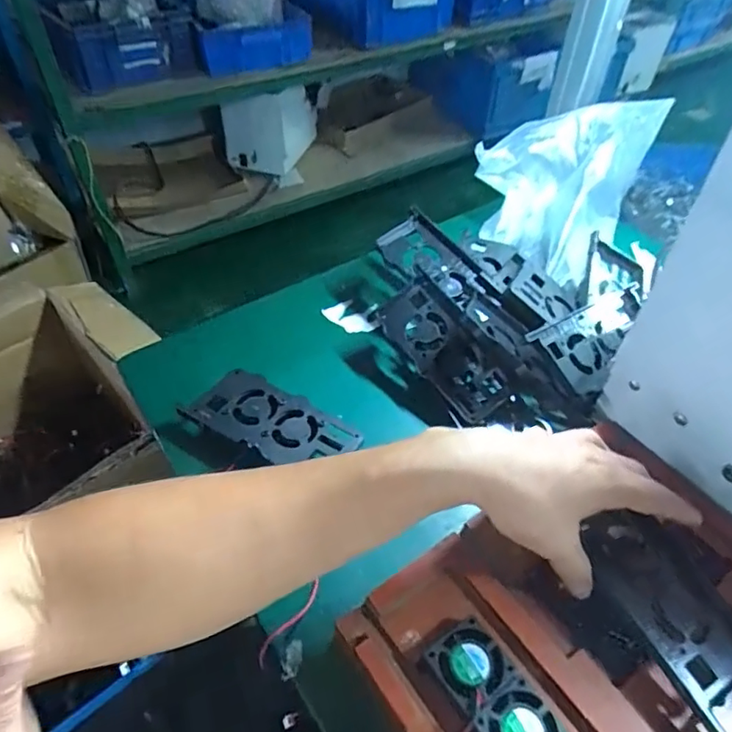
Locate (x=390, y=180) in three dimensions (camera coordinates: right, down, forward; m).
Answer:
(0.091, -0.683, 2.013)

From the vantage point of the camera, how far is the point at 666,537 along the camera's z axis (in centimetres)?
37.4

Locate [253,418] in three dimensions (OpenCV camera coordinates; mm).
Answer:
(-92, 43, 450)

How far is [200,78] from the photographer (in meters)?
1.458

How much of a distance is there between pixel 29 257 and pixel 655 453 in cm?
131.3

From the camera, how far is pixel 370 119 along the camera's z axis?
2.328m

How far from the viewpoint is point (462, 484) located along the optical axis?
28.9 centimetres

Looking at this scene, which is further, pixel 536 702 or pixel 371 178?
pixel 371 178

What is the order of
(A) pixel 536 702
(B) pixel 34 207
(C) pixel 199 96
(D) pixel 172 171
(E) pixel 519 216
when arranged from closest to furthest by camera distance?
(A) pixel 536 702, (E) pixel 519 216, (B) pixel 34 207, (C) pixel 199 96, (D) pixel 172 171

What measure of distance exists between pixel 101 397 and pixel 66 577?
689 mm

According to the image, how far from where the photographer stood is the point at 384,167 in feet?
6.753

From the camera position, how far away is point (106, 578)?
0.270 m

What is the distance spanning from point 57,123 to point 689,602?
172.9cm

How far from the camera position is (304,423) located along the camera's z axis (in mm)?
447

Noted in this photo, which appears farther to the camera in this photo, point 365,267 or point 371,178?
point 371,178

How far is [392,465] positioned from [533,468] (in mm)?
76

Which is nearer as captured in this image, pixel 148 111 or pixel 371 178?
pixel 148 111

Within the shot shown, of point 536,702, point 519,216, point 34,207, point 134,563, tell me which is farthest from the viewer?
point 34,207

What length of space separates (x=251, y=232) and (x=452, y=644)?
1746mm

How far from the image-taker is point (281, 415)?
448 mm

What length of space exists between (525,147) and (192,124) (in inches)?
70.15

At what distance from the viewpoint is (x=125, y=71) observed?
1389 mm

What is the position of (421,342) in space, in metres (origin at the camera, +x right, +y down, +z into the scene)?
(0.049, -0.021, 0.487)
